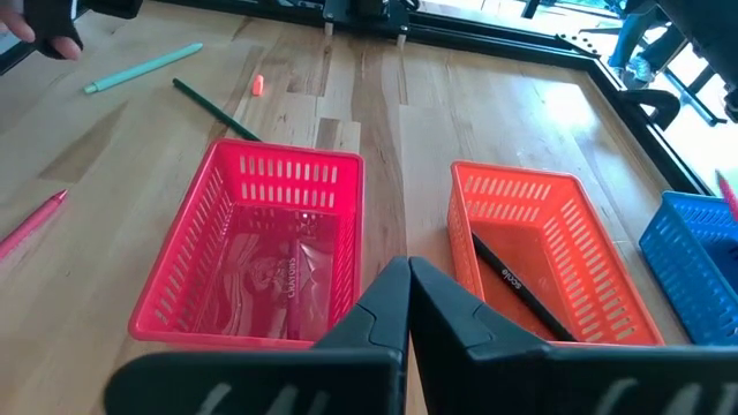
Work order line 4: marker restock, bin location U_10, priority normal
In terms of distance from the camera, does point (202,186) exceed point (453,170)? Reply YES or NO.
NO
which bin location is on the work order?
U_10
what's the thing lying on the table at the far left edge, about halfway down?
It's a pink pen or marker with a pointed tip.
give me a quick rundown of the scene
A wooden tabletop holds a few plastic baskets, with pens and markers lying both inside and outside them. Dark gripper fingers reach in from the bottom edge, and a dark frame runs along the back of the table.
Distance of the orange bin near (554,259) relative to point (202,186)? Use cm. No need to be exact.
The segment joining point (202,186) and the orange bin near (554,259) has a length of 28 centimeters.
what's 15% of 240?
15% of 240 is 36.
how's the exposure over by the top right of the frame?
It's overexposed there, with bright light washing out the background and glaring off the table.
